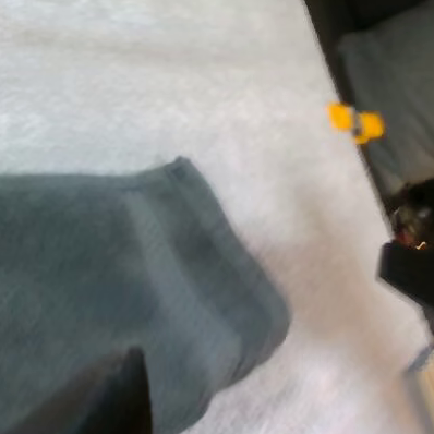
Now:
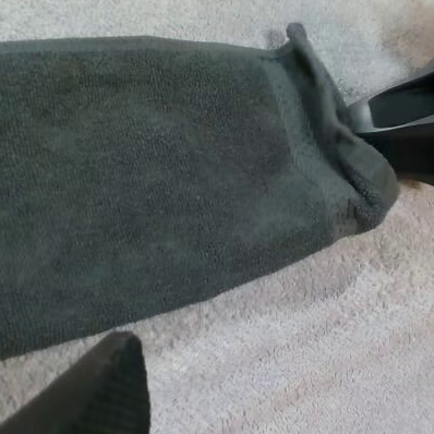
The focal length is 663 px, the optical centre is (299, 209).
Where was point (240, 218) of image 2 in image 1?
hidden
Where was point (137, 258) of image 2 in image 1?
out of view
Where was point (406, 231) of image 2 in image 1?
[266, 382]
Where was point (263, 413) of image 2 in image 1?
out of view
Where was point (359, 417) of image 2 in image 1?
out of view
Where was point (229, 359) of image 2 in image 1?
out of view
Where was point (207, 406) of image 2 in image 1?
out of view
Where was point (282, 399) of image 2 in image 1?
out of view
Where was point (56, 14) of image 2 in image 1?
out of view
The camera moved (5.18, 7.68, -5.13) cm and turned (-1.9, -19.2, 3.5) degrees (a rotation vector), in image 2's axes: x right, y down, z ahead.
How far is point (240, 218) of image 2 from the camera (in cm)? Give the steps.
Same point in image 1: hidden, so can't triangulate
Depth ≈ 35.2 cm
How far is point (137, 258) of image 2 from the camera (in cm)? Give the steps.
Same point in image 1: out of view, so can't triangulate
Depth ≈ 32.3 cm
